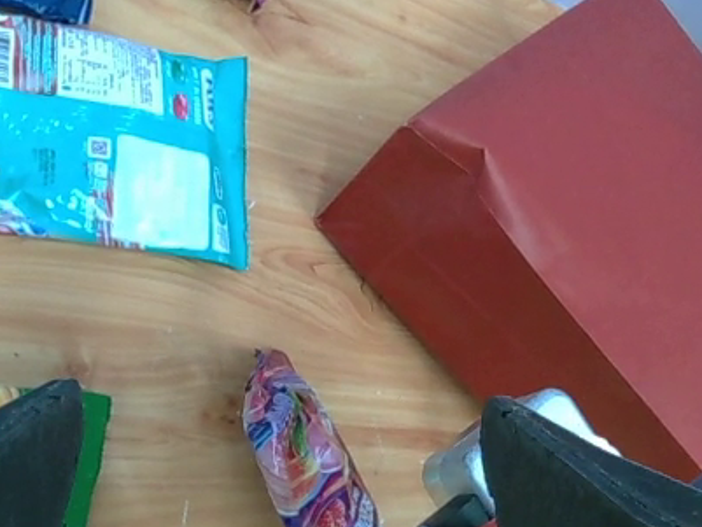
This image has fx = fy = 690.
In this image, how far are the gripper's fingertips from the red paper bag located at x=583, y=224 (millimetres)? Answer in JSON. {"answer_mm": 303}
